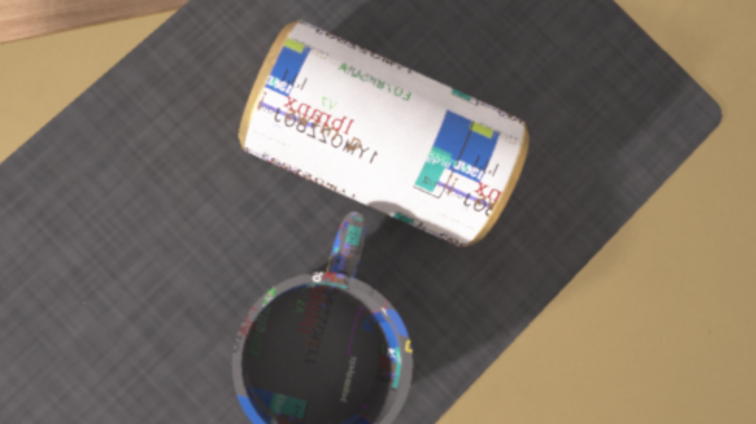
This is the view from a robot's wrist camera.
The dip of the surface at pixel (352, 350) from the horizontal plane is 0 degrees.
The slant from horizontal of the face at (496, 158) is 3 degrees.
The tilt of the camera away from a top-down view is 13 degrees.
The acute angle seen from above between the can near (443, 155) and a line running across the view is 23 degrees.
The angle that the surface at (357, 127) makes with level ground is 20 degrees.
